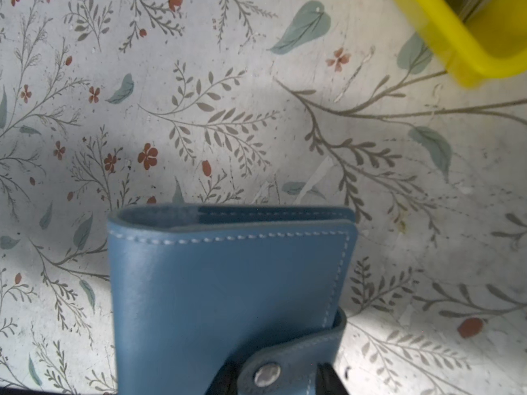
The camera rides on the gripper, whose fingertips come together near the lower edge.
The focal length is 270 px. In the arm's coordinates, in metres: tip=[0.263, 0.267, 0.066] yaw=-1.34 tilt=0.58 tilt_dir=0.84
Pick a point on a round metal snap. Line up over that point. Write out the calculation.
Round metal snap: at (268, 372)
Going straight down, the gripper lands at: (281, 379)
Error right in the image ≈ -0.002 m
Error up in the image ≈ 0.004 m
Image right, in the arm's axes = (cos(yaw), sin(yaw)) = (cos(-1.34), sin(-1.34)) = (0.229, -0.973)
Image up, in the arm's axes = (-sin(yaw), cos(yaw)) = (0.973, 0.229)
Move = error right · image right + error up · image up = -0.002 · (0.229, -0.973) + 0.004 · (0.973, 0.229) = (0.003, 0.003) m
Goal = tip + move = (0.263, 0.267) + (0.003, 0.003) = (0.266, 0.270) m
Distance to move = √(0.003² + 0.003²) = 0.004 m
Lined up already (within 0.02 m)? 0.004 < 0.02, so yes
